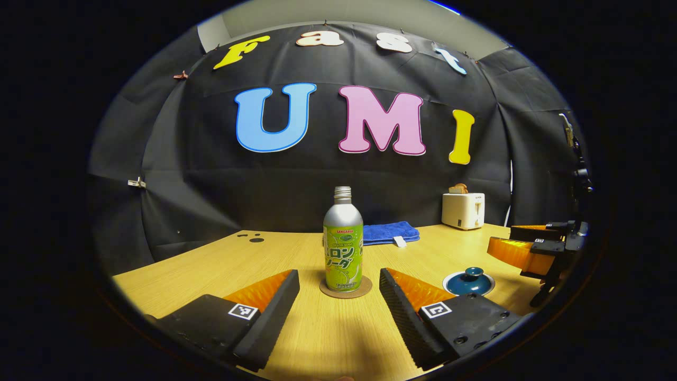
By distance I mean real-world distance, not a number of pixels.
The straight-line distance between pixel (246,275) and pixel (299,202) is 0.38 metres.
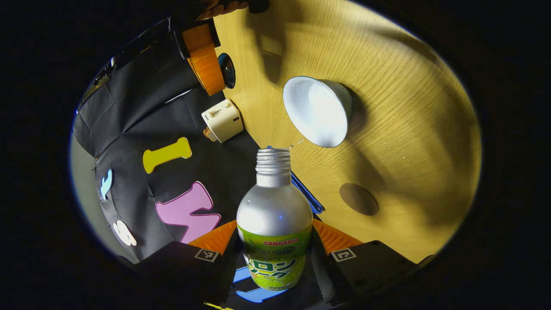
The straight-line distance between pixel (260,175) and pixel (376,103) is 0.13 metres.
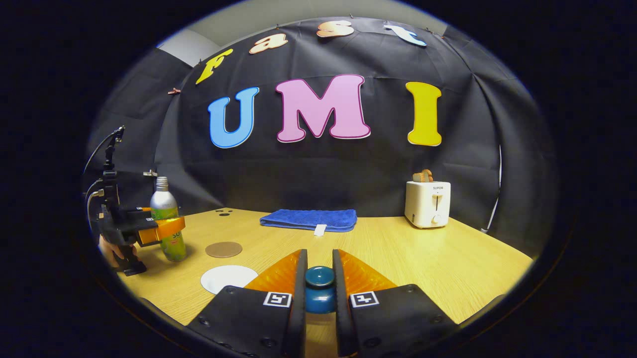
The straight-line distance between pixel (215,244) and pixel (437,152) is 0.84 metres.
